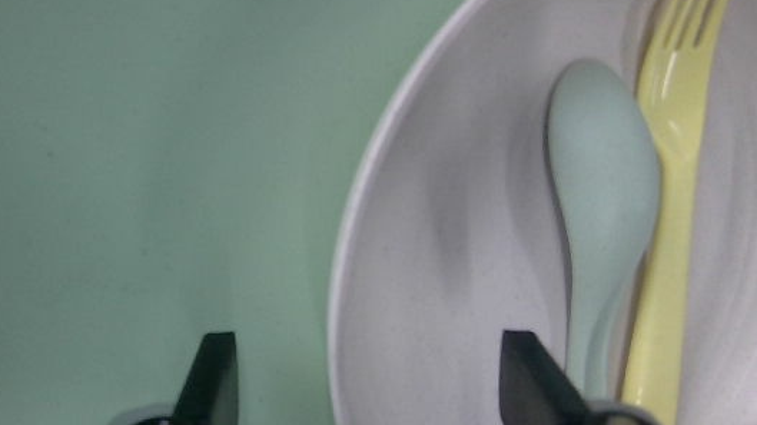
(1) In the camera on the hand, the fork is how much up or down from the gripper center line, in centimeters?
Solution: 7 cm up in the wrist view.
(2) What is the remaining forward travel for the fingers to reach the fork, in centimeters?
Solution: The fork is 6 cm ahead.
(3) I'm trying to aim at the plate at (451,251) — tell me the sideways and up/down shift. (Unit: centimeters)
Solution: The offset is 2 cm right and 2 cm up.
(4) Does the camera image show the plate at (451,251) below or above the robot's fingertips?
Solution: The plate at (451,251) appears above the robot's fingertips in the camera image.
